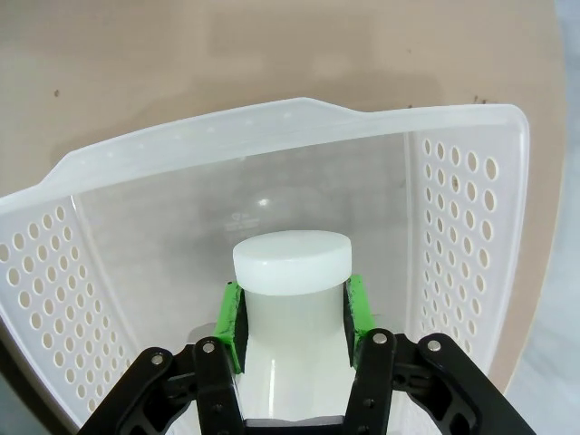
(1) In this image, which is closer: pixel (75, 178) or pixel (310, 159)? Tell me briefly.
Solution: Pixel (75, 178), by the look of it.
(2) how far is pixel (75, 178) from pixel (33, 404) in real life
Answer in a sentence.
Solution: They're about 28.7cm apart.
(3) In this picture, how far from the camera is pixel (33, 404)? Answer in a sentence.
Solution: I'd estimate 20.7cm.
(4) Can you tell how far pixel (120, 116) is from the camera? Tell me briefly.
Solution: Roughly 14.3cm from the viewpoint.
